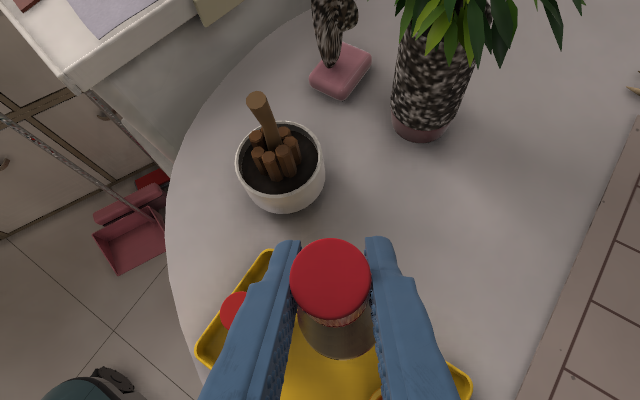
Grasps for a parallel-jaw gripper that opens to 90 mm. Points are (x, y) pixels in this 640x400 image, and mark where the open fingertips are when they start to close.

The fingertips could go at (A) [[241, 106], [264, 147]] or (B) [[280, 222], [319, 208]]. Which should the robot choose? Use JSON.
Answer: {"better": "A", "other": "slips"}

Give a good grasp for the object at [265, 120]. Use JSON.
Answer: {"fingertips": [[244, 130], [285, 115]]}

